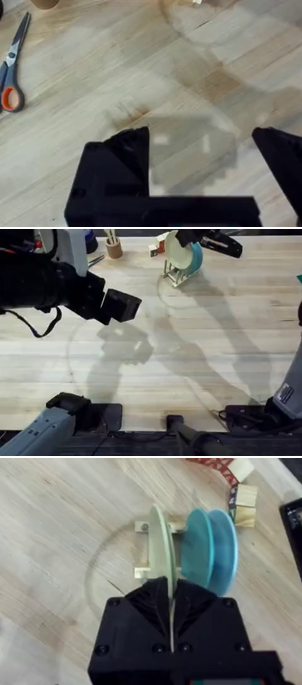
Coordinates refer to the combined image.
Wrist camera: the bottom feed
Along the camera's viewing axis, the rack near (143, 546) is 35.1 centimeters out.
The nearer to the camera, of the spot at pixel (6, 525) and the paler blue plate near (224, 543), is the paler blue plate near (224, 543).
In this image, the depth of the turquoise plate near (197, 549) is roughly 27.8 centimeters.
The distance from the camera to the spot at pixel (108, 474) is 33.3 centimeters.
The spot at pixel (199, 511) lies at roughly 27.1 centimeters from the camera.
